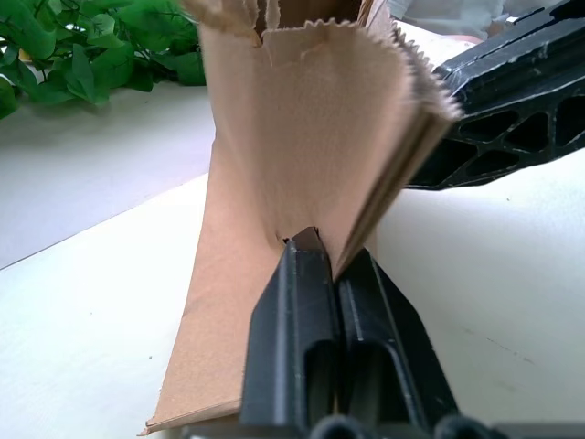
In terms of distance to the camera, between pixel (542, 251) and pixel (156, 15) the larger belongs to pixel (156, 15).
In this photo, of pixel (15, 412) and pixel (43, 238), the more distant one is pixel (43, 238).
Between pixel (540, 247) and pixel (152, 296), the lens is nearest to pixel (152, 296).
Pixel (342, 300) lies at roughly six centimetres from the camera.
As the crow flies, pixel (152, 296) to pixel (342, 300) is thirteen centimetres.
